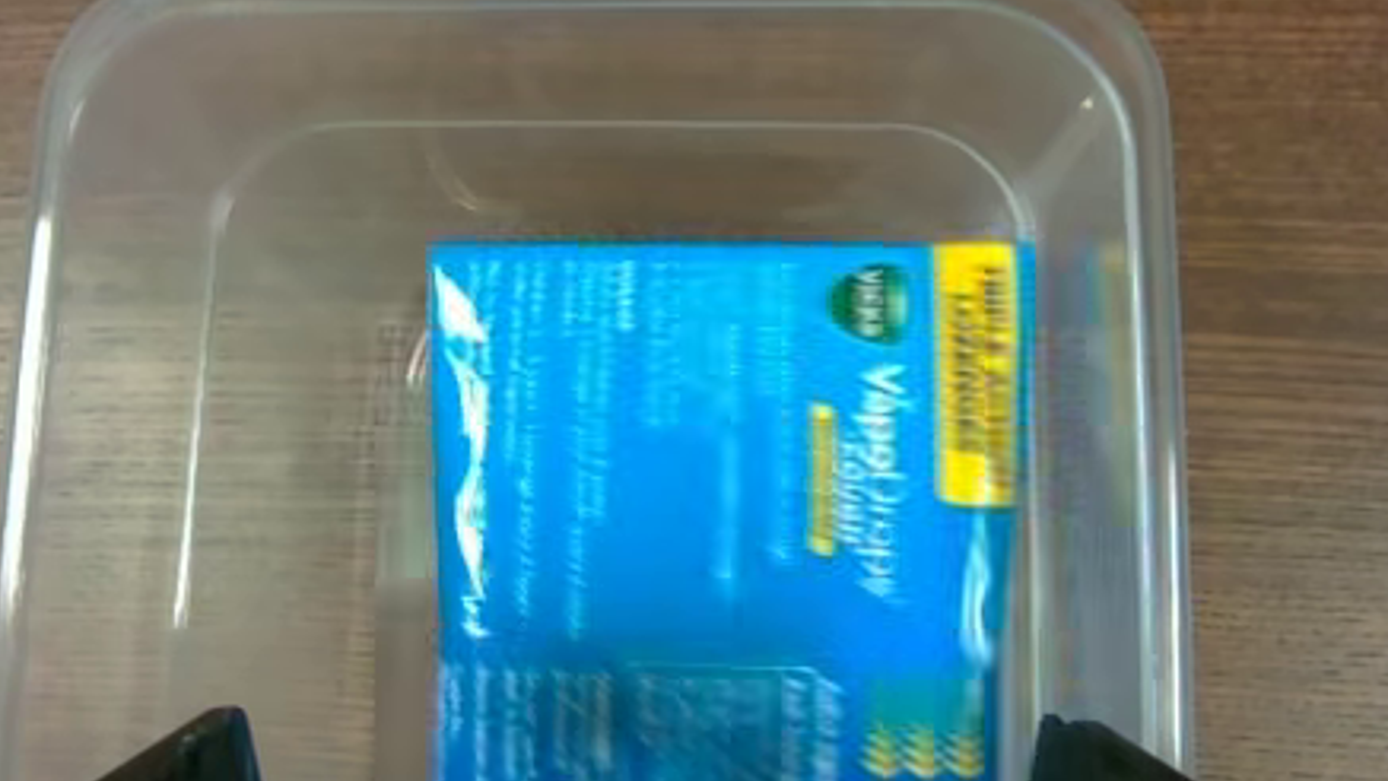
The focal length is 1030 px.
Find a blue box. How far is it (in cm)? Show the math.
Pixel: (728, 611)
Endpoints: (438, 593), (1013, 607)
Apparent span = sqrt((1013 - 438)**2 + (607 - 593)**2) = 575 px
Physical span ~ 7.4 cm
Depth = focal length * physical span / apparent span = 1030 * 7.4 / 575 = 13.3 cm
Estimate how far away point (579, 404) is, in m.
0.136
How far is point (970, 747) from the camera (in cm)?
12.8
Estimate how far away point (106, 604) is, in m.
0.217
